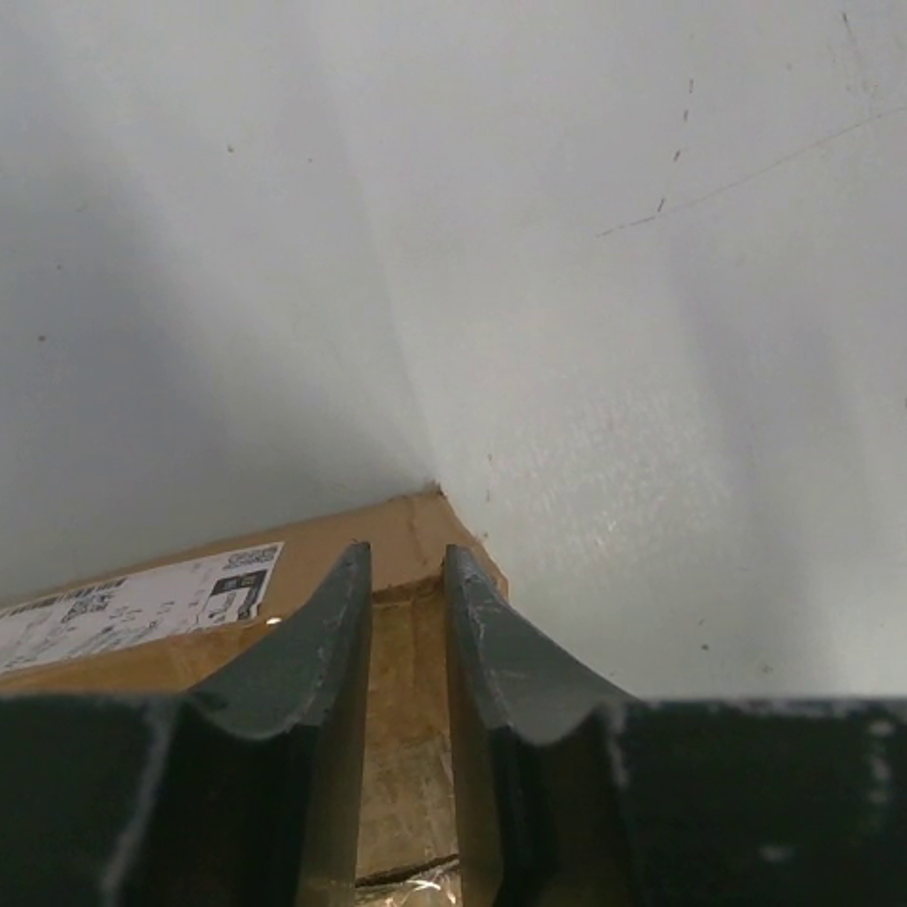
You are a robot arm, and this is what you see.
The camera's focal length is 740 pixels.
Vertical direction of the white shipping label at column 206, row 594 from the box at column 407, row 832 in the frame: up
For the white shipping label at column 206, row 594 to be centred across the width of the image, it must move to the right.
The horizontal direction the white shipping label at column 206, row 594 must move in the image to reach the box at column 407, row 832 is right.
